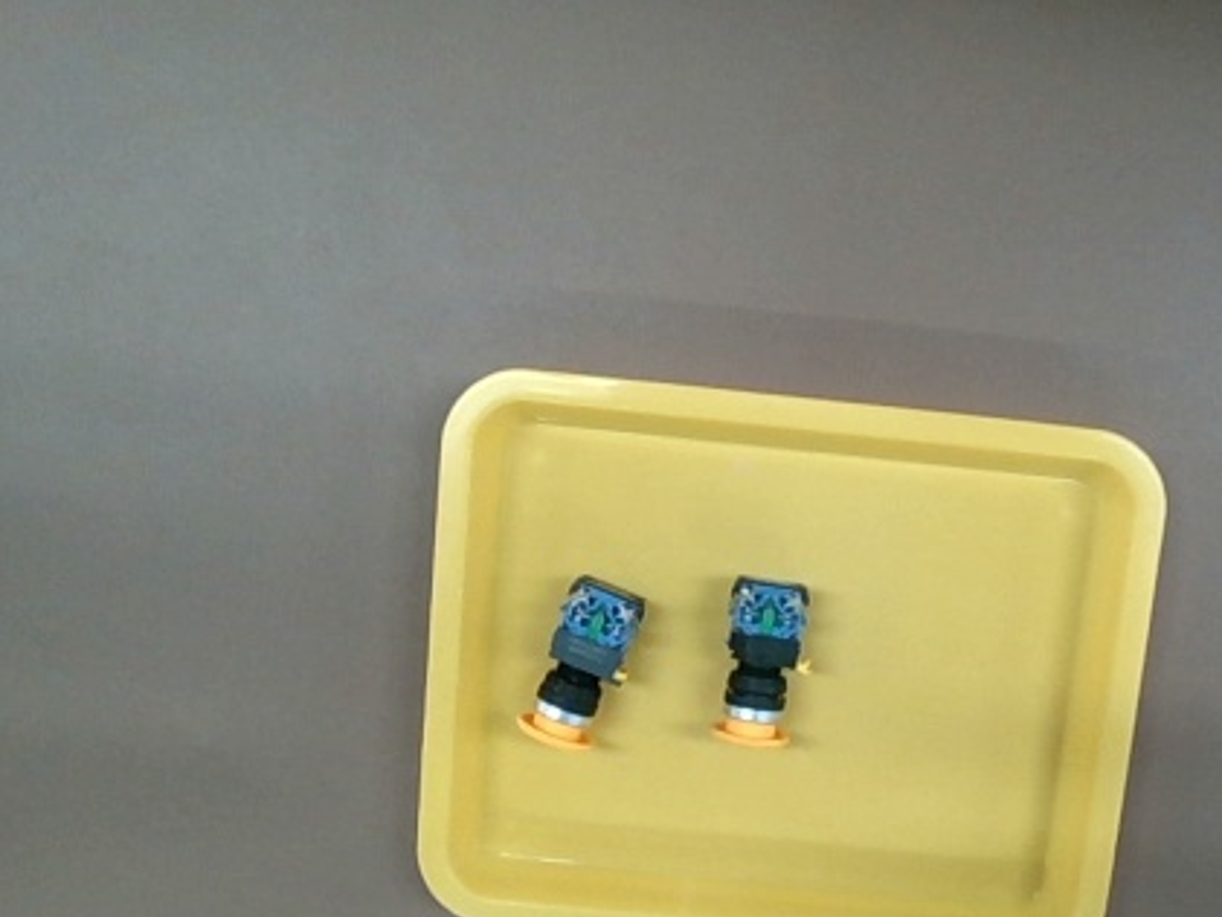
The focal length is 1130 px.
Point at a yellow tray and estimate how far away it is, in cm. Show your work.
Pixel: (976, 555)
Edges: (429, 640), (1134, 709)
Size in pixels = √((1134 - 429)² + (709 - 640)²) = 708 px
True size ≈ 33.9 cm
Depth = focal length · true size / size in pixels = 1130 · 33.9 / 708 = 54.1 cm
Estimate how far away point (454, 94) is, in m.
0.519
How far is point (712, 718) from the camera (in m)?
0.561
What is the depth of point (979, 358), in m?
0.538
